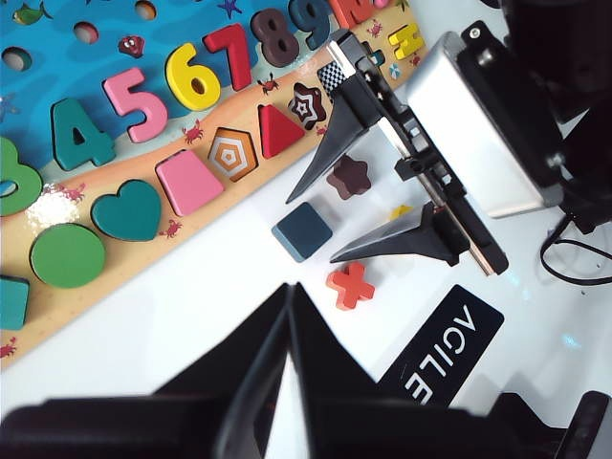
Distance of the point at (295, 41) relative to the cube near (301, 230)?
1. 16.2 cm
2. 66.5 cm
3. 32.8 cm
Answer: 1
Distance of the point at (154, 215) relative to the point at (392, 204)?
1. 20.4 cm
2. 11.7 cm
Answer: 1
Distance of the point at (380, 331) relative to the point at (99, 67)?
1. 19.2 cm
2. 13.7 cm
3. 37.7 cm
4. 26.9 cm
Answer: 4
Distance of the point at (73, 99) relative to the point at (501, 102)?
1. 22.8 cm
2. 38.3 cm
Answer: 1
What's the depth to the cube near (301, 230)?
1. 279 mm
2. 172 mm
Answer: 1
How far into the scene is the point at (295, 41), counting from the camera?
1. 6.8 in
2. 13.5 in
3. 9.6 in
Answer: 2
